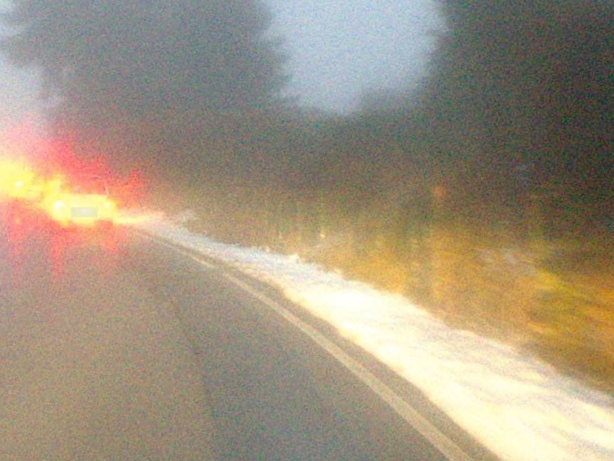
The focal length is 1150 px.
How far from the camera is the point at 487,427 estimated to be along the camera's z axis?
695 centimetres

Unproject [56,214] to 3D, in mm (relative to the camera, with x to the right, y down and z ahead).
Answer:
(-6164, -373, 28127)

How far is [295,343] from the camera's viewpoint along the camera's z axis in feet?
32.8

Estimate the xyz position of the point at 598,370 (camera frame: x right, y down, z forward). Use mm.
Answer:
(2073, 946, 8468)

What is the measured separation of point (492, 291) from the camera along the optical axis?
10.7 metres

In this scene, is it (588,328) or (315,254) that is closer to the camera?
(588,328)

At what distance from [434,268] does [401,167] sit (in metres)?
8.52

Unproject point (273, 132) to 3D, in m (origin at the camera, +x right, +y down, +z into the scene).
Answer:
(-0.96, -2.65, 32.81)

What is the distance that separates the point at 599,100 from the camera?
8.54 metres

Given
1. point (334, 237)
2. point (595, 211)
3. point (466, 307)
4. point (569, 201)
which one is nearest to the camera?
point (595, 211)

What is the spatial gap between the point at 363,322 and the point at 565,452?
4.65 m

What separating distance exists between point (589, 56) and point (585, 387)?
230 cm

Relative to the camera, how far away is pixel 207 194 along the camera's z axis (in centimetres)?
3161

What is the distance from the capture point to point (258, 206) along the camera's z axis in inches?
964

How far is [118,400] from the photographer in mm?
7510

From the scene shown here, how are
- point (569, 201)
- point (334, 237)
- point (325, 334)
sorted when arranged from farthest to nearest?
point (334, 237)
point (325, 334)
point (569, 201)

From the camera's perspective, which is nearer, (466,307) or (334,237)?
(466,307)

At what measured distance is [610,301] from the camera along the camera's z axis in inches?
320

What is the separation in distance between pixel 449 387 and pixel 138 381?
216 cm

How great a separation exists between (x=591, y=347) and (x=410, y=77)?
18.3 ft

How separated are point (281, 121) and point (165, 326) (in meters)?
21.7

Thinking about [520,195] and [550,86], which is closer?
[550,86]

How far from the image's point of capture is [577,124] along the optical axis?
8.73m
